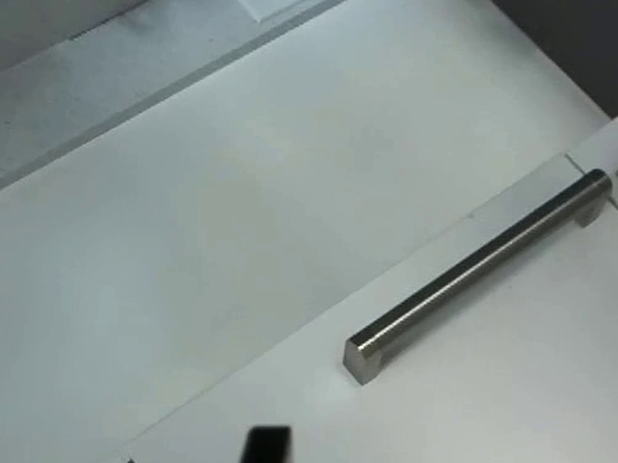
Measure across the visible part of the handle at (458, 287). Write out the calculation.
Physical size ≈ 20.3 cm
Edge pixels: (346, 368), (610, 179)
Size in pixels = √((610 − 346)² + (368 − 179)²) = 325 px
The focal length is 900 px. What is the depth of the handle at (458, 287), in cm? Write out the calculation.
Distance = focal length × physical size ÷ size in pixels = 900 × 20.3 ÷ 325 = 56.2 cm
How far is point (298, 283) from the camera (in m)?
0.926
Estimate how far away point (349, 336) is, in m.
0.543
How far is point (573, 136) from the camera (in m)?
1.031
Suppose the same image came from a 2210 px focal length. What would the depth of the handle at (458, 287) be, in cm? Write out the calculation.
Distance = focal length × physical size ÷ size in pixels = 2210 × 20.3 ÷ 325 = 138.0 cm
